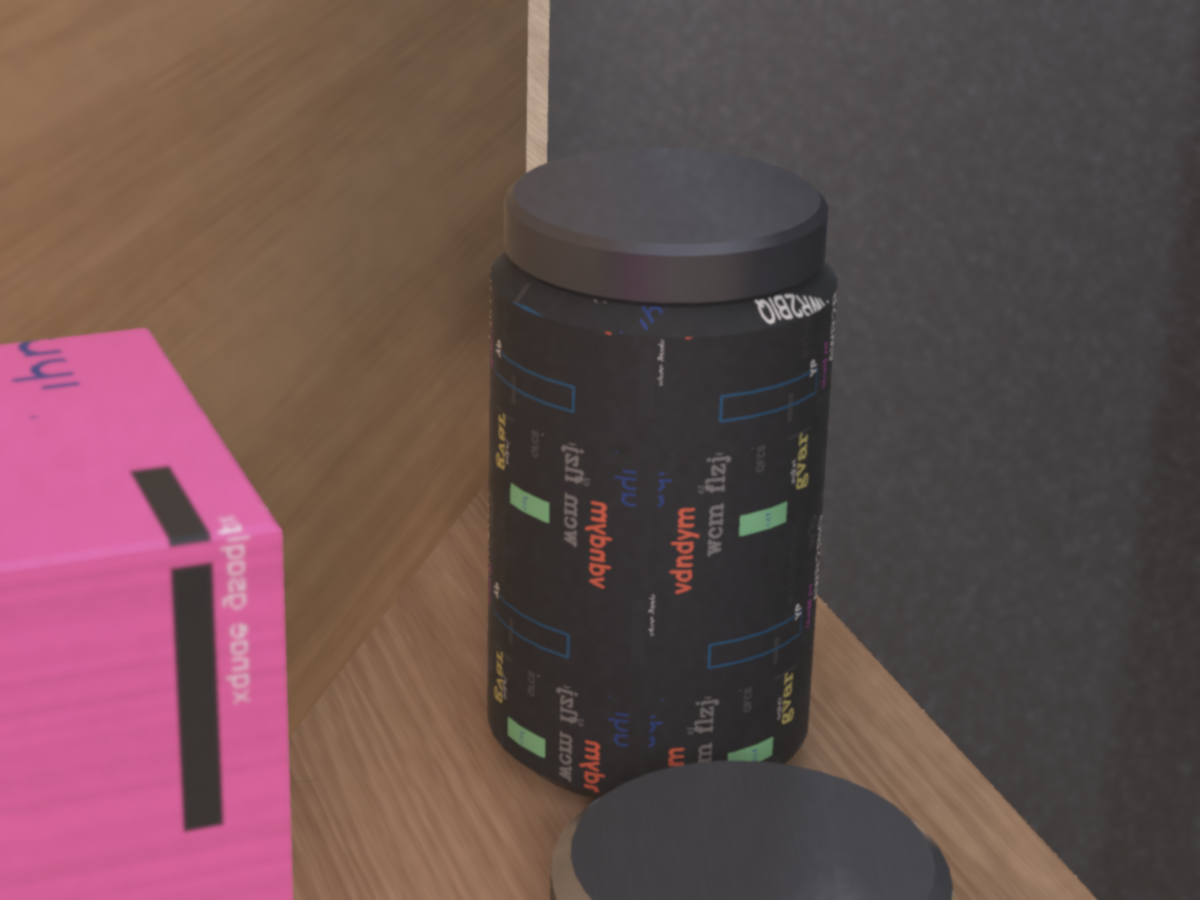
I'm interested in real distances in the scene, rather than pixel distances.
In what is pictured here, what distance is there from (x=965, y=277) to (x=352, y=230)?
0.814ft

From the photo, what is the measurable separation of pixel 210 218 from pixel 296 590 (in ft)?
0.393

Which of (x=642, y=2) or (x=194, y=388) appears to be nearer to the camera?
(x=194, y=388)

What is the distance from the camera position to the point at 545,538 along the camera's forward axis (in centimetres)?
59.3

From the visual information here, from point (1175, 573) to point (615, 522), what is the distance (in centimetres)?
20.4

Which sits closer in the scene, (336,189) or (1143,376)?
(336,189)

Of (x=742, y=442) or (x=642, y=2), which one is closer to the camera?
(x=742, y=442)

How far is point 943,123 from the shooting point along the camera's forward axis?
0.814 metres

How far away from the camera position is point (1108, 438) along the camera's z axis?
2.419ft

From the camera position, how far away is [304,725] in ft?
2.132

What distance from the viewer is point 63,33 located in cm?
47.3

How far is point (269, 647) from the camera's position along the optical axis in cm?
31.5

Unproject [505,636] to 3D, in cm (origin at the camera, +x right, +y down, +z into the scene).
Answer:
(-2.3, 4.5, 61.7)

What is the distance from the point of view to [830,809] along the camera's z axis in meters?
0.553

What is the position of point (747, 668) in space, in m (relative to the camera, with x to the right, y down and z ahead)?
(0.035, 0.052, 0.604)

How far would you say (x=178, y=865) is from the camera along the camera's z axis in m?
0.322

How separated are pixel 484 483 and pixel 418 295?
0.340 ft

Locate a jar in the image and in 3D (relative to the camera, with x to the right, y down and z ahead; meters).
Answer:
[656, 463], at (0.013, 0.003, 0.575)
